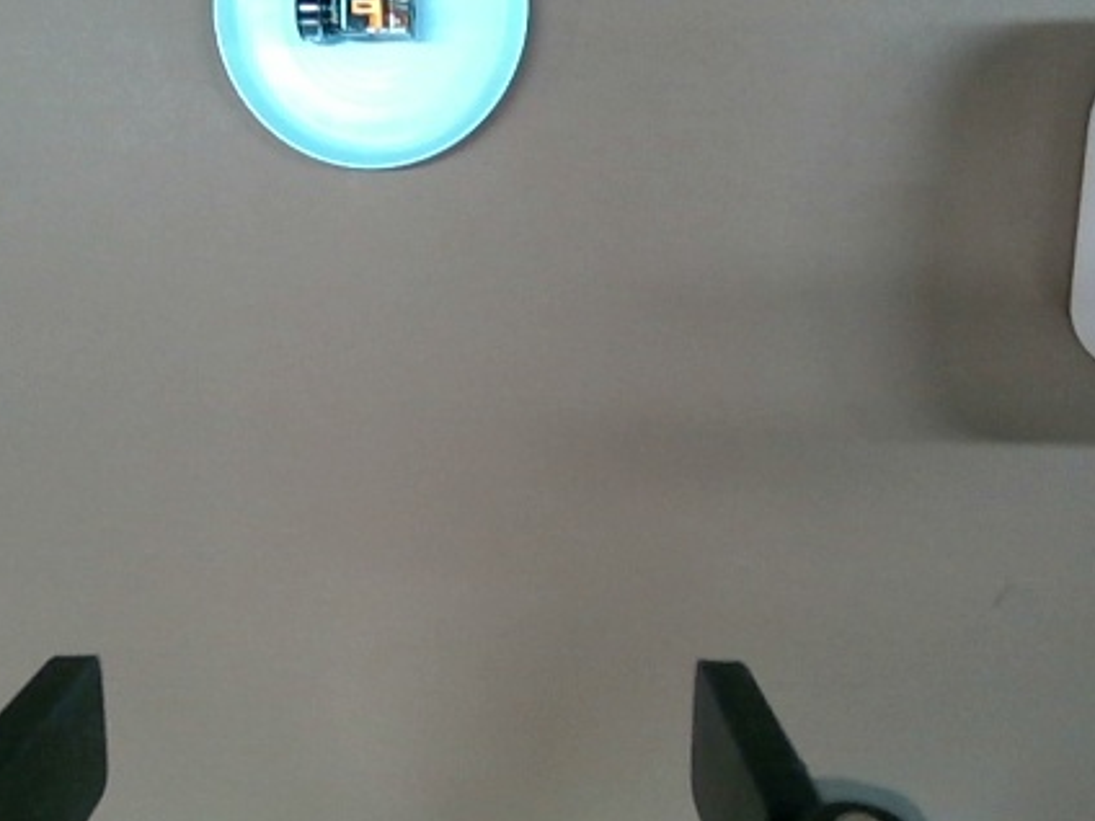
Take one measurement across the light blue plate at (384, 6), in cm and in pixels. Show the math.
Real size ~ 18.5 cm
Edge pixels: (215, 6), (528, 6)
Apparent size = 528 - 215 = 313 px
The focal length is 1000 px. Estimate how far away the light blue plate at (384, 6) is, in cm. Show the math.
Distance = focal length * real size / apparent size = 1000 * 18.5 / 313 = 59.1 cm
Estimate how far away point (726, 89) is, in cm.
60.3
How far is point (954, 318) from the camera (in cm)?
62.1
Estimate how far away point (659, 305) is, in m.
0.627
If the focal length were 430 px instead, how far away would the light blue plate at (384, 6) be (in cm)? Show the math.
Distance = focal length * real size / apparent size = 430 * 18.5 / 313 = 25.4 cm
